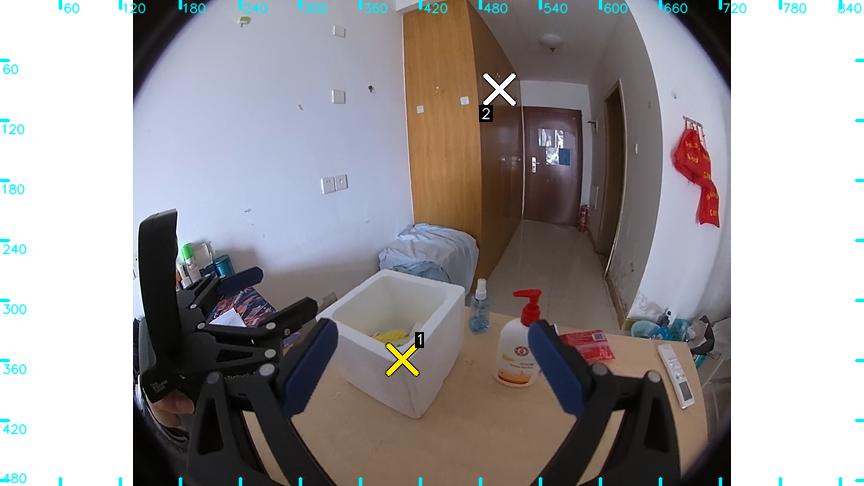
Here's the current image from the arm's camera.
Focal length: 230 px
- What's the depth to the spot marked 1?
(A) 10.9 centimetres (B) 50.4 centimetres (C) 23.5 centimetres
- (C)
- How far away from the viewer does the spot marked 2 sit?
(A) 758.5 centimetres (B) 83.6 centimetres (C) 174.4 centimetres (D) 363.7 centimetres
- (C)
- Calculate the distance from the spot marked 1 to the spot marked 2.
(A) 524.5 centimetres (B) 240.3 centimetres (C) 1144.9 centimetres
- (B)
